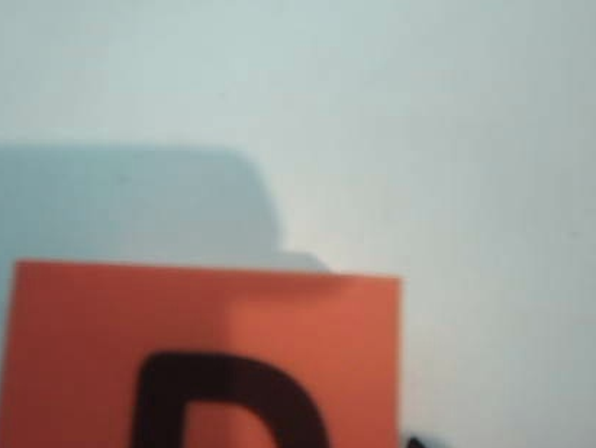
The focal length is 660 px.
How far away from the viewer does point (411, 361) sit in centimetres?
13.5

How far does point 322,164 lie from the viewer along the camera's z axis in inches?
5.46

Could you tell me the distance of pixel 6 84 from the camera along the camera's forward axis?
0.447 ft

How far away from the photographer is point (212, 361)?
81mm

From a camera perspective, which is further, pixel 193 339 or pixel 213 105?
pixel 213 105

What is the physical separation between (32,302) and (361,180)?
7.7 cm

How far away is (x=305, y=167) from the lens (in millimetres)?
138

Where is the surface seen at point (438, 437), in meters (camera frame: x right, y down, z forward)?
(0.028, 0.042, 0.134)

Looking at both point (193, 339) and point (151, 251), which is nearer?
point (193, 339)

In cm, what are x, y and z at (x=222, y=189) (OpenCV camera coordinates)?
(-1.6, -0.7, 13.7)

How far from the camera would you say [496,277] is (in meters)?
0.138

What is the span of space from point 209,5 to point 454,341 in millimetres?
88

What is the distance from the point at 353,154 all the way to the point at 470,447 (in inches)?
2.50

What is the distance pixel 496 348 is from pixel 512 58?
0.062m

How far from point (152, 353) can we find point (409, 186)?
76mm

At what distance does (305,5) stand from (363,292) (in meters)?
0.082

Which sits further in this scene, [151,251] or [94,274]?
[151,251]

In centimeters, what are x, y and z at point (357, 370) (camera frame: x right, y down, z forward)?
(0.7, 1.8, 8.2)

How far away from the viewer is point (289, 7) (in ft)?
0.467

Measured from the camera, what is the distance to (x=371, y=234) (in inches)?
5.43

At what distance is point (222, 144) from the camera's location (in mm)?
138
